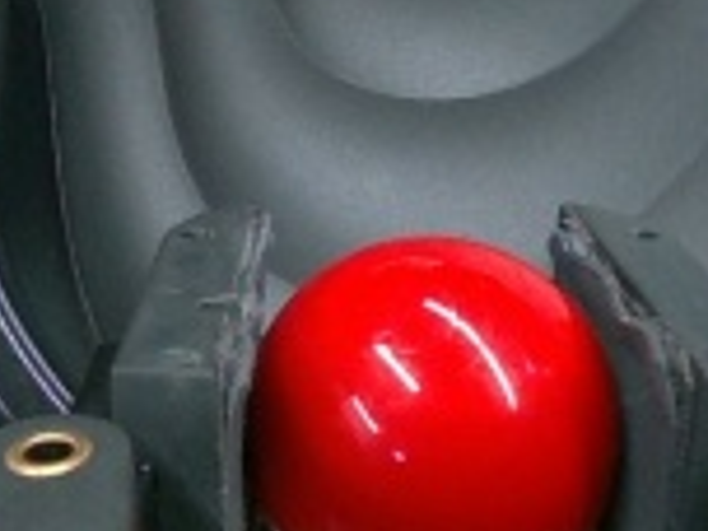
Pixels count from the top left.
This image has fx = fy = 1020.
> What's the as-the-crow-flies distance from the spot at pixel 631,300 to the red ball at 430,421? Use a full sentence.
The real-world distance between the spot at pixel 631,300 and the red ball at 430,421 is approximately 0.021 meters.
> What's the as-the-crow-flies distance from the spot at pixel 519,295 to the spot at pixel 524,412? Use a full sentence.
The real-world distance between the spot at pixel 519,295 and the spot at pixel 524,412 is approximately 0.011 meters.
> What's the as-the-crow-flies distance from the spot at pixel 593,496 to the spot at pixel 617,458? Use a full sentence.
The real-world distance between the spot at pixel 593,496 and the spot at pixel 617,458 is approximately 0.004 meters.
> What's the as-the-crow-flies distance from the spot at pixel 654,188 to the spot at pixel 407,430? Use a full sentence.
The real-world distance between the spot at pixel 654,188 and the spot at pixel 407,430 is approximately 0.070 meters.
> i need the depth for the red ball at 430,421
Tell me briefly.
The red ball at 430,421 sits 0.080 meters from the camera.
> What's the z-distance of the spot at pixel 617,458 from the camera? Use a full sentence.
The spot at pixel 617,458 lies at roughly 0.086 meters from the camera.
